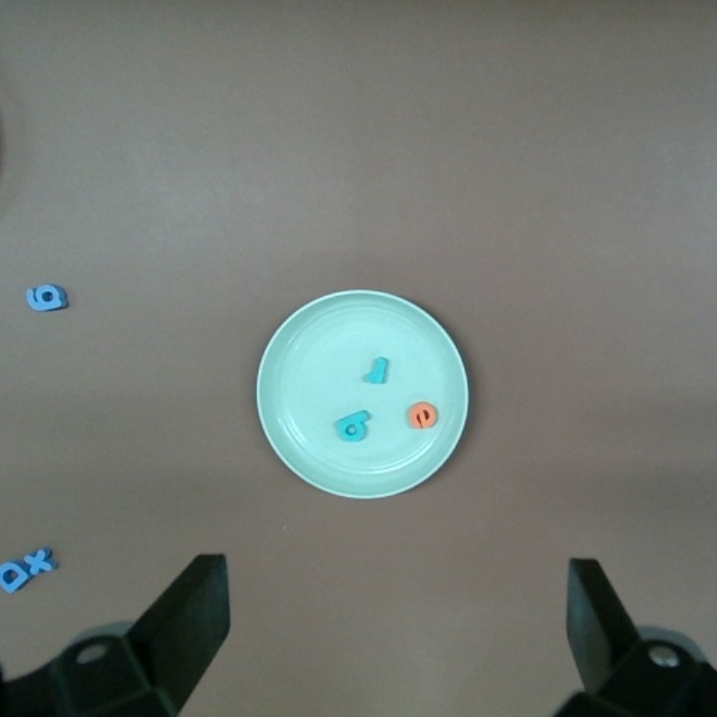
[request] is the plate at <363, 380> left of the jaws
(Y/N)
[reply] Y
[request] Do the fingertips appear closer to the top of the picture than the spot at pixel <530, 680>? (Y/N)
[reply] Y
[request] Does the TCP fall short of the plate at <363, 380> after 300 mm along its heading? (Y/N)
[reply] Y
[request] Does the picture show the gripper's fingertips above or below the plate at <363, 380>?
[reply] below
